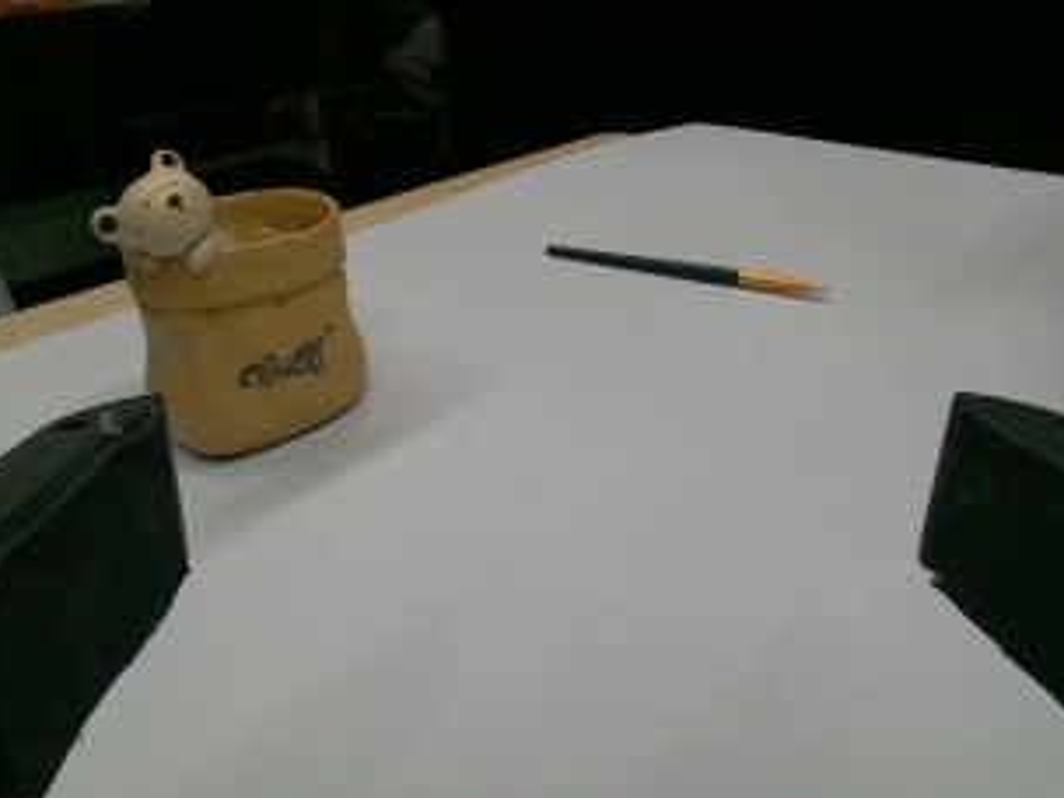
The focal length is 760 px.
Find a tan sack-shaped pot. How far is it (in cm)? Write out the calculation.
Position in the image: (250, 323)
Endpoints: (204, 187), (291, 434)
Apparent size = √((291 − 204)² + (434 − 187)²) = 262 px
Physical size ≈ 9.2 cm
Depth = focal length × physical size / apparent size = 760 × 9.2 / 262 = 26.7 cm
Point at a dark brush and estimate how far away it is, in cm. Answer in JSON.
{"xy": [687, 267], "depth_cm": 39.8}
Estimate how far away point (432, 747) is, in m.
0.179
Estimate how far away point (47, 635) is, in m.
0.064
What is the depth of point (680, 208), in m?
0.489
